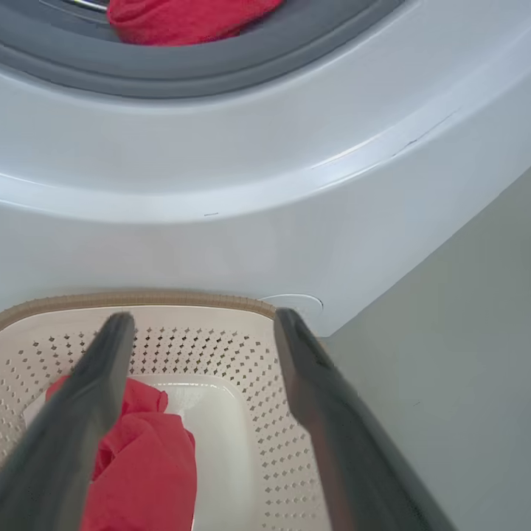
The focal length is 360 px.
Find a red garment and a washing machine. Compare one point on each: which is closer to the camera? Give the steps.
Red garment: pixel (155, 23), depth: about 18.3 cm
Washing machine: pixel (4, 159), depth: about 22.6 cm
Depths: 18.3 < 22.6
Closer: red garment
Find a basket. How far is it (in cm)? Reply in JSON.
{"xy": [204, 356], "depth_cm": 38.6}
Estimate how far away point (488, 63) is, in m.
0.196
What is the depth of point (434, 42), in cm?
19.6
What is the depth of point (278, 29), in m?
0.184
